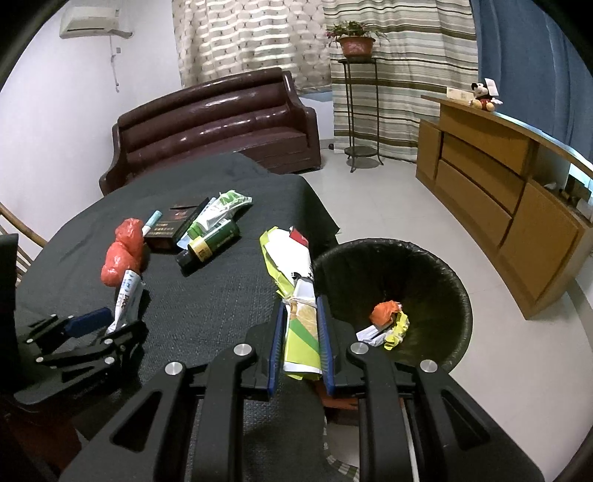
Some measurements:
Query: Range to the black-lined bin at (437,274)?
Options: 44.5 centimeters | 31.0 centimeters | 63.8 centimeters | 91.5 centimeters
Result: 31.0 centimeters
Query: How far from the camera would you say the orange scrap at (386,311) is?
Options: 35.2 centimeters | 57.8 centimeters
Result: 35.2 centimeters
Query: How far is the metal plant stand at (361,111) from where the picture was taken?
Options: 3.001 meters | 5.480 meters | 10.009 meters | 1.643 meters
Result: 1.643 meters
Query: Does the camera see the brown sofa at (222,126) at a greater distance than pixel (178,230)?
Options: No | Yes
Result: Yes
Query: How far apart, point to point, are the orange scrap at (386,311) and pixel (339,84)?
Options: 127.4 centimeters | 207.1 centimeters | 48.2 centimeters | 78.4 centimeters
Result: 207.1 centimeters
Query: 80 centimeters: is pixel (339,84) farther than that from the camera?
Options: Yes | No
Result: Yes
